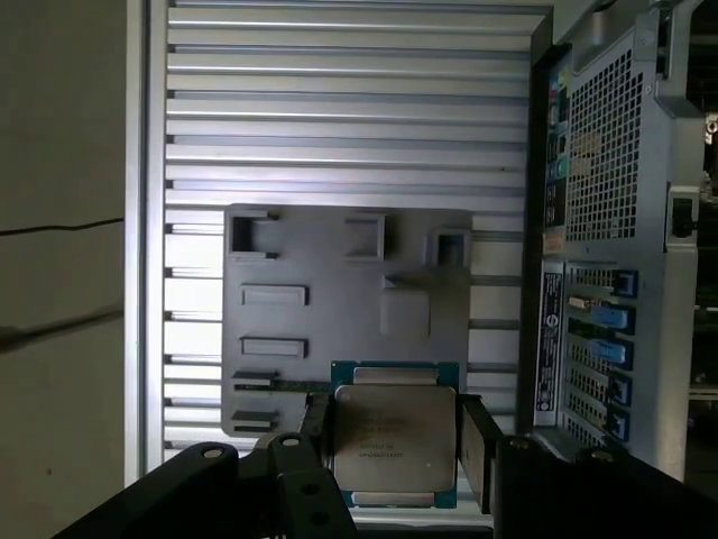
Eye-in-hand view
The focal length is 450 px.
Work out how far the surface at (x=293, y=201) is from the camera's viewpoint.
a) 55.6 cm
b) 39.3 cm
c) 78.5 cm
b) 39.3 cm
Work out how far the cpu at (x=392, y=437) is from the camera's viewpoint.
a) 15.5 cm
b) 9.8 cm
a) 15.5 cm
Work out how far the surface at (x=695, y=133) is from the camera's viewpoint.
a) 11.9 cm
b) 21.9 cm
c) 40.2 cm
b) 21.9 cm
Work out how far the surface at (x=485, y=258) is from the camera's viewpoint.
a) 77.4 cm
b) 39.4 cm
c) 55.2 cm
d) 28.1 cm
b) 39.4 cm
